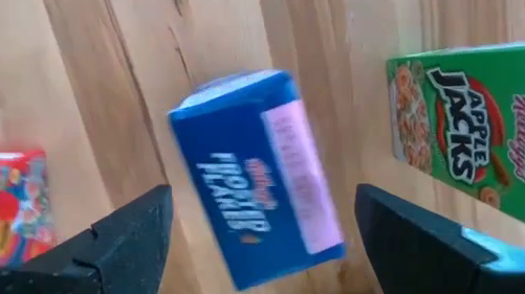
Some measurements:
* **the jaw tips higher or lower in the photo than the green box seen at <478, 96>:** lower
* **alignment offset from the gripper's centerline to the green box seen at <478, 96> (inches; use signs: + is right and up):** +3.9, +0.8
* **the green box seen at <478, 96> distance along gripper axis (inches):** 2.1
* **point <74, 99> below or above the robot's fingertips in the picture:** above
